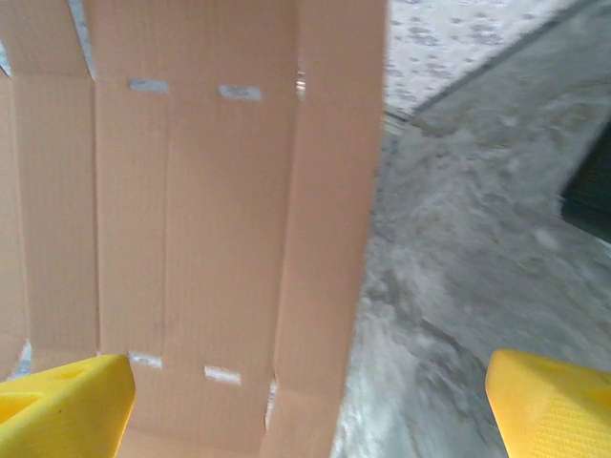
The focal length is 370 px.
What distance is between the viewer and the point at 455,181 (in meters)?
0.523

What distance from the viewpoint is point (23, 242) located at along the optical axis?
7.81 inches

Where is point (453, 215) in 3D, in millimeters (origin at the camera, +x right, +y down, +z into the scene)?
(198, -19, 500)

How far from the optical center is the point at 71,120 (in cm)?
18.6

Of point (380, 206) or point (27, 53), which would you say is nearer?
point (27, 53)

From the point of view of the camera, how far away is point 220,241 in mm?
188

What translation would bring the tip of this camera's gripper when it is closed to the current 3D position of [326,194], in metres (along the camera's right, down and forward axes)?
(0.008, -0.052, 0.081)

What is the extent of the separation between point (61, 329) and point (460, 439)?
35.7 cm

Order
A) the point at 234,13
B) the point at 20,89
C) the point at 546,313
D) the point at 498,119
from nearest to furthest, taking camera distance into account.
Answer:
the point at 234,13
the point at 20,89
the point at 546,313
the point at 498,119

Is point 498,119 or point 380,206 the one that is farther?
point 380,206

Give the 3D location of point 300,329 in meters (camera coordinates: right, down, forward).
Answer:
(-0.003, 0.051, 0.191)

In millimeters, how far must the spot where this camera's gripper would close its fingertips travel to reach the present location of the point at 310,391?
118

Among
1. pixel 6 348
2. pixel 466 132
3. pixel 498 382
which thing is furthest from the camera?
pixel 466 132

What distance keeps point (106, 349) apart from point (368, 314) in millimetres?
497

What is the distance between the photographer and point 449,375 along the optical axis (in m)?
0.404

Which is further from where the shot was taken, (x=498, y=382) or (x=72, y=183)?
(x=72, y=183)

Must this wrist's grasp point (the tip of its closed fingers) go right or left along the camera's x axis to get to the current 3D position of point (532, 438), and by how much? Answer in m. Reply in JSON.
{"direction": "right", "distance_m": 0.046}

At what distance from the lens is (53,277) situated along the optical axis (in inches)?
7.92

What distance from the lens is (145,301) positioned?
0.200m

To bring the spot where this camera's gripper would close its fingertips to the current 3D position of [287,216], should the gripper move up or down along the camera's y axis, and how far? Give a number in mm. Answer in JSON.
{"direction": "up", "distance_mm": 42}

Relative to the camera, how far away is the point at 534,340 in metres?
0.319

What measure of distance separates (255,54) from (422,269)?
0.431 m

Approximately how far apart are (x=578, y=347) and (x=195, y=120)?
31.3cm

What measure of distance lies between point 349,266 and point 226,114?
0.305ft

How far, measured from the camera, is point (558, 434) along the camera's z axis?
0.069 m

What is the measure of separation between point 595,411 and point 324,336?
136 millimetres

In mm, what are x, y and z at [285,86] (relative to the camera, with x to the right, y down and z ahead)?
(-9, -65, 168)
